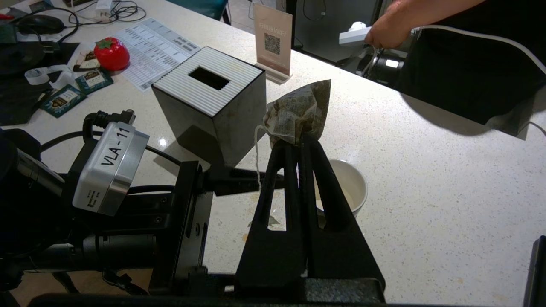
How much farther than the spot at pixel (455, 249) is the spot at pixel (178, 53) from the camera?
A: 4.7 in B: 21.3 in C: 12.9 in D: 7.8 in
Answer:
C: 12.9 in
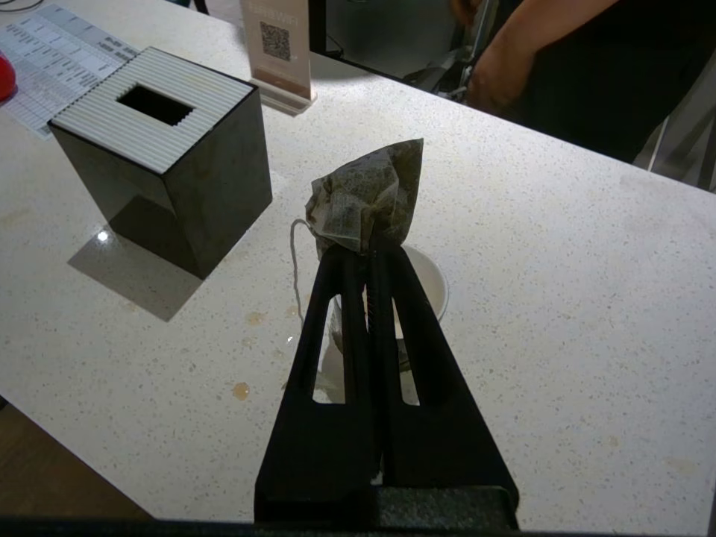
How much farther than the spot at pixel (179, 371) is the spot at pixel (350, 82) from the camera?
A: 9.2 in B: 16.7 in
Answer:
A: 9.2 in
